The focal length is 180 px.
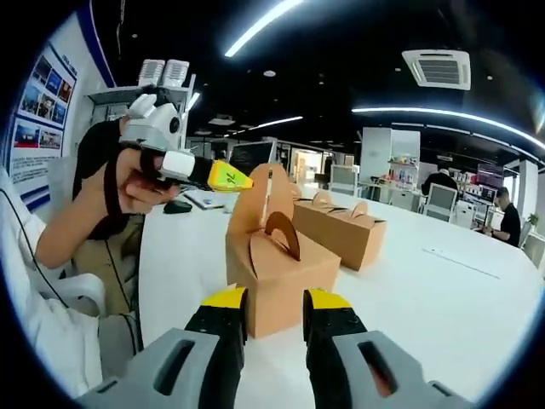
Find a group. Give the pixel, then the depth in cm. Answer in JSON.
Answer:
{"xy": [341, 228], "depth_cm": 31.2}

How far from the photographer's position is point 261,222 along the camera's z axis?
0.680 feet

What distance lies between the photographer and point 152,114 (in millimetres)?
160

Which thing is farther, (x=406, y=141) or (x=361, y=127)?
(x=361, y=127)

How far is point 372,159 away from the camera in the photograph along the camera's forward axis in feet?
15.46

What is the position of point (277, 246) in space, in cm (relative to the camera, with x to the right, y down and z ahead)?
(0.1, 4.2, 18.1)

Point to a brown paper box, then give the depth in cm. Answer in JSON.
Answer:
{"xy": [285, 274], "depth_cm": 14.1}

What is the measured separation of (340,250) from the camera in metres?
0.32

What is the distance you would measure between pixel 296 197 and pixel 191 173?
0.33m

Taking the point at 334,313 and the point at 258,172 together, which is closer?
the point at 334,313

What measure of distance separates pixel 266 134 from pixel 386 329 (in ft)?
19.05

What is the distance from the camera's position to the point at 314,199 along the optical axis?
38.7 centimetres

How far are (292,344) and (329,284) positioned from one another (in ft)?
0.25

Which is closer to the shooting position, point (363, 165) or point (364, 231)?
point (364, 231)

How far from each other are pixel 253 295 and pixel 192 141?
6.35 meters

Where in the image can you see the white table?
[443, 298]

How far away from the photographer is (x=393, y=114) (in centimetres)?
351.3

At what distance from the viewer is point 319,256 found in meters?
0.17

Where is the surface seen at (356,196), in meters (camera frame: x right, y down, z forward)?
(1.294, -0.149, 2.675)

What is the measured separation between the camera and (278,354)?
0.13m
